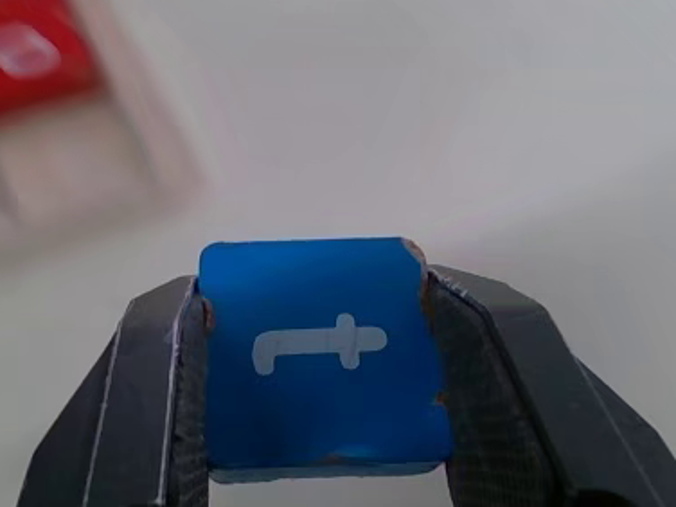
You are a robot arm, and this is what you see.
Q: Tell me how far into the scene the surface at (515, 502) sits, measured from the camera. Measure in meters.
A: 0.067 meters
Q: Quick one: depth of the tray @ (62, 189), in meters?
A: 0.157 meters
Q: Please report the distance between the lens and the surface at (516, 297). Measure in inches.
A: 3.4 inches
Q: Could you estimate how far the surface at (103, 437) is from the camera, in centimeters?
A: 6.2 centimeters
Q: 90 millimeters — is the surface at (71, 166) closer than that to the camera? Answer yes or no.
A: no
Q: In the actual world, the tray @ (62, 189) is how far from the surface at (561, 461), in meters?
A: 0.129 meters
